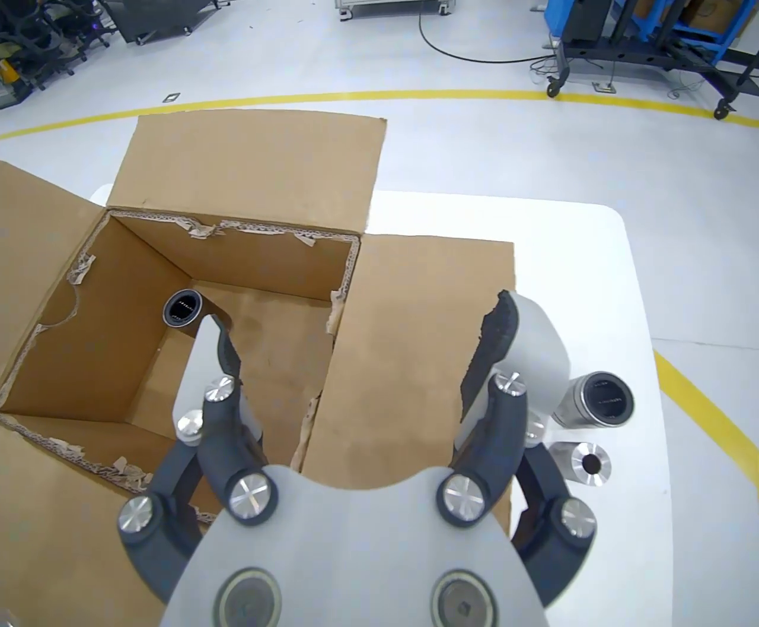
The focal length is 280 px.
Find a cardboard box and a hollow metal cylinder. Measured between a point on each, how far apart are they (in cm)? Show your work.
Cardboard box: at (249, 208), depth: about 26.5 cm
Hollow metal cylinder: at (185, 307), depth: about 34.8 cm
Gap in the image plane: about 15.1 cm
Depth gap = 34.8 - 26.5 = 8.3 cm
Total distance = sqrt(gap in the image plane^2 + depth gap^2) = sqrt(15.1^2 + 8.3^2) = 17.2 cm
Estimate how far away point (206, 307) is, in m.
0.34
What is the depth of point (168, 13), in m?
2.31
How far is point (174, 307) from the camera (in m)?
0.34
